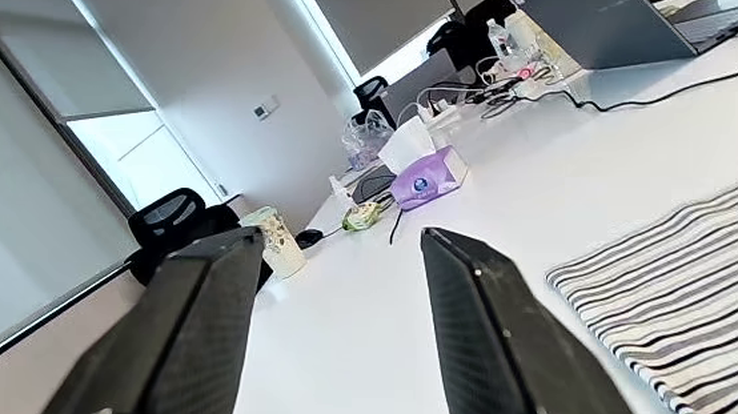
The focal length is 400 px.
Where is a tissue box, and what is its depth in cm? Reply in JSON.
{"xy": [438, 172], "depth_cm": 71.3}
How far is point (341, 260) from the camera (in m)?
0.767
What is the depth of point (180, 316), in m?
0.063
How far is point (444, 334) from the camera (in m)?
0.081
